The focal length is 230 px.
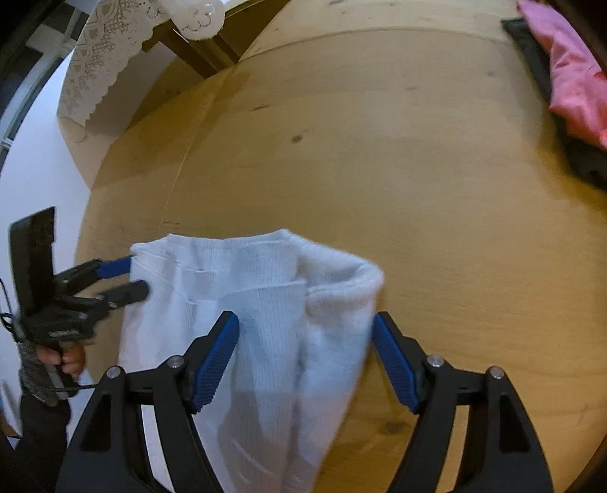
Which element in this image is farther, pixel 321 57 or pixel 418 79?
pixel 321 57

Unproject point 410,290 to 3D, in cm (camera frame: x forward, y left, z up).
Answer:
(12.4, -6.3, -2.1)

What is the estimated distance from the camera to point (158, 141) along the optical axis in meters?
0.322

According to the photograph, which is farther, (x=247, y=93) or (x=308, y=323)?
(x=247, y=93)

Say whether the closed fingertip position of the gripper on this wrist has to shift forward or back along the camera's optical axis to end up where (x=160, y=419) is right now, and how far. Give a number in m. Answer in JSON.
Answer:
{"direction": "back", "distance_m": 0.083}

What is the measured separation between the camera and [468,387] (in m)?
0.058

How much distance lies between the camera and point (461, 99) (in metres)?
0.124

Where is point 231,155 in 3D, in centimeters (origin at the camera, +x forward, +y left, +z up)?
(21.3, 7.2, 10.0)

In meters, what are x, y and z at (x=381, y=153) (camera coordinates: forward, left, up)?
(0.147, -0.056, 0.071)

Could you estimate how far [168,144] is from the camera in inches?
11.59

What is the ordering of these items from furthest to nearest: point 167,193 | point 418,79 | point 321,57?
point 167,193
point 321,57
point 418,79

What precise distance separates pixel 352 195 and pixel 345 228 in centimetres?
2.4

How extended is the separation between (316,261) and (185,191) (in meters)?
0.190

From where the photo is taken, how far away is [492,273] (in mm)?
103

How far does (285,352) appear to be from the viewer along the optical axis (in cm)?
12.4

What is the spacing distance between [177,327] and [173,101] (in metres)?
0.454

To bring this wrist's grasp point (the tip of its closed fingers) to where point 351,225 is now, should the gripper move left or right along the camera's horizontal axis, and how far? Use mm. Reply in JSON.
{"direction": "right", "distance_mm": 30}

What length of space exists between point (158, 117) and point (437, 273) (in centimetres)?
56.0

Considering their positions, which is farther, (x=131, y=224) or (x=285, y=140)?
(x=131, y=224)

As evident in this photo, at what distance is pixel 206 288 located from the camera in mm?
163

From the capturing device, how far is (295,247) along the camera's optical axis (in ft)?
0.455

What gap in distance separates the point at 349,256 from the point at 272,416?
0.111 m

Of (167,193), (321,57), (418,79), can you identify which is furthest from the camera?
(167,193)

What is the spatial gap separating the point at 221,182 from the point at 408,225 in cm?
17.2

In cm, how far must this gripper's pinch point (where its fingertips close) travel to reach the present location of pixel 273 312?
1.8

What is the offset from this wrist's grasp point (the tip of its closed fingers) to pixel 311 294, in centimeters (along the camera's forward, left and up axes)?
(0.0, -0.4, 1.4)

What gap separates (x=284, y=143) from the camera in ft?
0.610
